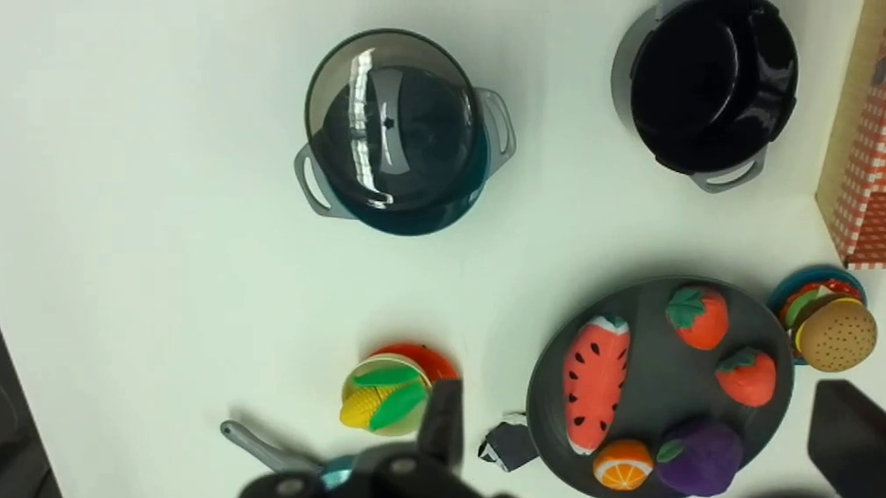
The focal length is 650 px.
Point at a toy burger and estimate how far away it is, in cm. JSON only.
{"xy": [836, 334], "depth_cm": 54.7}
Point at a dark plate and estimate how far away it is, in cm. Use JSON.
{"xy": [551, 397], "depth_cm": 60.5}
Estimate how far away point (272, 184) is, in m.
0.514
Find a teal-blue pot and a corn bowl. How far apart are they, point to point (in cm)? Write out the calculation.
Teal-blue pot: at (423, 218), depth ≈ 44.3 cm
Corn bowl: at (376, 395), depth ≈ 55.3 cm
Gap across the image ≈ 14.5 cm
Depth gap = 55.3 − 44.3 = 11.0 cm
Distance = √(gap across the image² + depth gap²) = √(14.5² + 11.0²) = 18.2 cm
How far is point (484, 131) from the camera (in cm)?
42.9
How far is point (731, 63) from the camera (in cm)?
49.0
